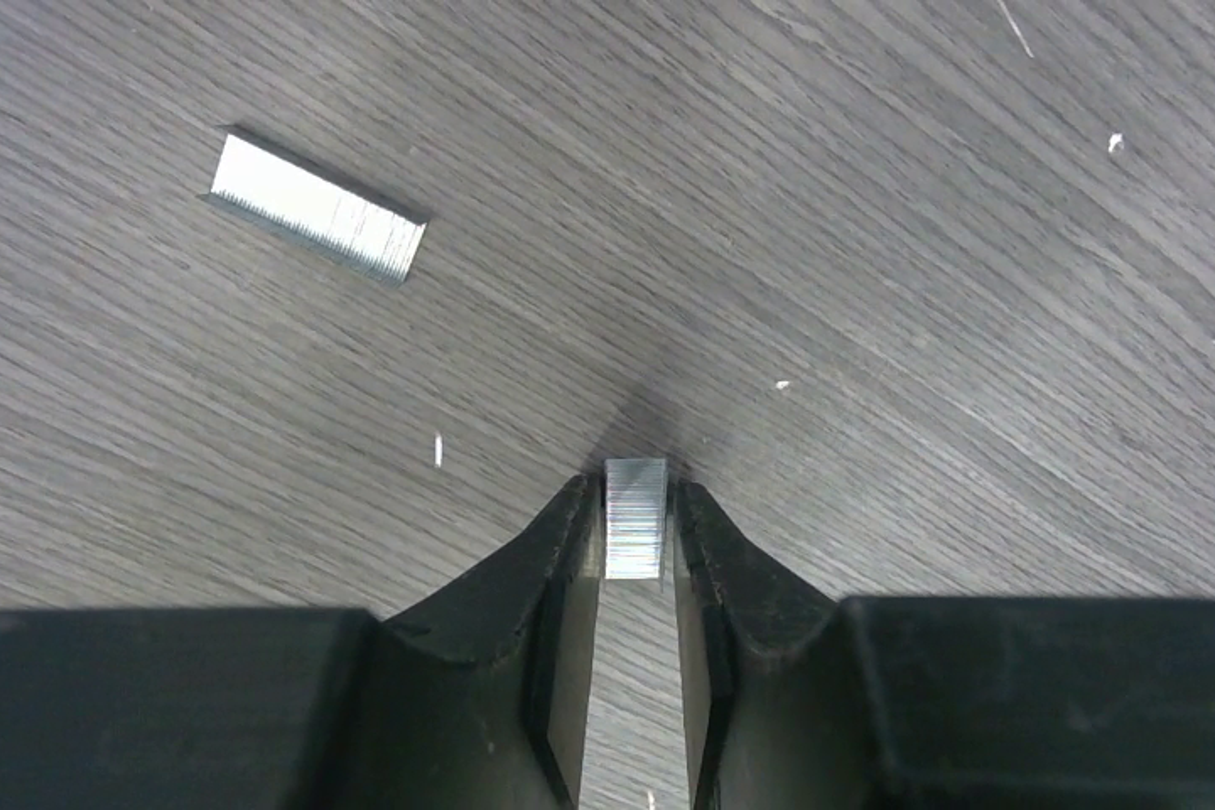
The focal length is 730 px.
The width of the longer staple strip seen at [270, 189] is 11 mm.
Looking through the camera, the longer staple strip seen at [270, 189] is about 124 mm away.
